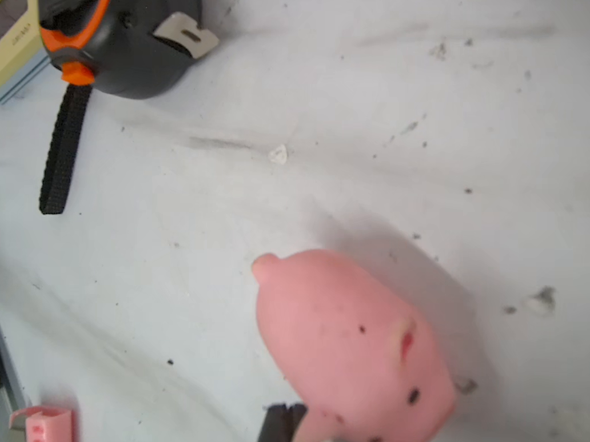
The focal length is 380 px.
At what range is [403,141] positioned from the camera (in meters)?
0.097

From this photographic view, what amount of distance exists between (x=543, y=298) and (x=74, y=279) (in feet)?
0.575

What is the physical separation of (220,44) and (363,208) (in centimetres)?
7.5

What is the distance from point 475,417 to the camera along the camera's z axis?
0.088m

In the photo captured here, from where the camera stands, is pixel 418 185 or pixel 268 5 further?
pixel 268 5

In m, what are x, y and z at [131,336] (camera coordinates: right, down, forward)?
(-0.064, 0.041, 0.149)

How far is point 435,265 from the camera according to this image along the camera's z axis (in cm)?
9.3

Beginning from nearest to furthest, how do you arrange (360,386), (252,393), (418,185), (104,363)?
(360,386), (418,185), (252,393), (104,363)

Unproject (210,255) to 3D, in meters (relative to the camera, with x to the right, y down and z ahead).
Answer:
(-0.029, 0.011, 0.129)

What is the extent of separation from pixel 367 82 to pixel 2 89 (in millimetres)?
207

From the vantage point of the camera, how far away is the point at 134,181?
0.151 m

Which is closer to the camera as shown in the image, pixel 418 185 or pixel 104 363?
pixel 418 185

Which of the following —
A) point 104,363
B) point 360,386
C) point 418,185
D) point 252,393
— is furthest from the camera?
point 104,363

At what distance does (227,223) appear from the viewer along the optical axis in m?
0.125

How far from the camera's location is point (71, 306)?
0.561 ft

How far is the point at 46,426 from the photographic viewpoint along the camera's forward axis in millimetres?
158

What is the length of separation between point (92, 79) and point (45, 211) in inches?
3.21

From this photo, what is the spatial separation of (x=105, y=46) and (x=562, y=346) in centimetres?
13.9

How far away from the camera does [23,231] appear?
197 millimetres

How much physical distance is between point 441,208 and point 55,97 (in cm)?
18.9

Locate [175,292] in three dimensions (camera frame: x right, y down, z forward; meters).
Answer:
(-0.043, 0.023, 0.137)

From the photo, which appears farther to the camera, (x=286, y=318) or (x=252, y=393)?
(x=252, y=393)

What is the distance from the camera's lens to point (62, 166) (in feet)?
0.560
